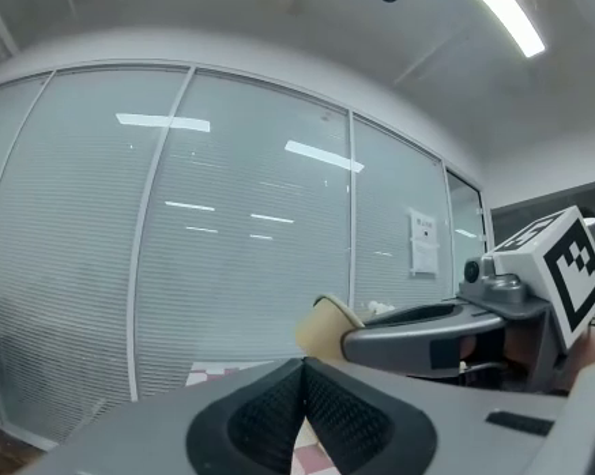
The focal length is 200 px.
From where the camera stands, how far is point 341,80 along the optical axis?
1395mm

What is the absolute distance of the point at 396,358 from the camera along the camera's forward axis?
104 millimetres

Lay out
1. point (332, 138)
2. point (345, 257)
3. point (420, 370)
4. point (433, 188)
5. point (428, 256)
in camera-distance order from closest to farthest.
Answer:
point (420, 370) < point (345, 257) < point (332, 138) < point (428, 256) < point (433, 188)

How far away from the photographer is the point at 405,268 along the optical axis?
127.1cm

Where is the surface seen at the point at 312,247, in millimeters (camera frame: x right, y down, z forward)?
(78, 49, 1062)

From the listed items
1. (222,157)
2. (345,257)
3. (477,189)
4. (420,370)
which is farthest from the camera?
(477,189)

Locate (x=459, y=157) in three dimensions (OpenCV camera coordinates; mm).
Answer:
(1766, -913, 1854)

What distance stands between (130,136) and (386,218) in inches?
60.66

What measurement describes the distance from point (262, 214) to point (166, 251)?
47.3cm

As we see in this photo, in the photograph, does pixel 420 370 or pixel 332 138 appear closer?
pixel 420 370

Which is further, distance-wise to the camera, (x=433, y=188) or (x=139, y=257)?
(x=433, y=188)

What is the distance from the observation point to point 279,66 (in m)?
1.221

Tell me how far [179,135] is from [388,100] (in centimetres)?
168.8

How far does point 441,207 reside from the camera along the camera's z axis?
1549mm

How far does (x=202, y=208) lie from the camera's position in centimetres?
90.6

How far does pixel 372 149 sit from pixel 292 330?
1.286m

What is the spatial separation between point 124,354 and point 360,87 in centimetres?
228.7

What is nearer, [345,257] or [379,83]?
[345,257]

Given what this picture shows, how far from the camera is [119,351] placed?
650mm

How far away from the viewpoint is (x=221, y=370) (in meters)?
0.704

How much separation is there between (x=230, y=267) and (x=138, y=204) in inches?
20.53

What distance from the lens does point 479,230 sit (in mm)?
1852

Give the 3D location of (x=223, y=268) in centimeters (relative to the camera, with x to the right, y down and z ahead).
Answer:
(-33.3, 14.0, 89.2)
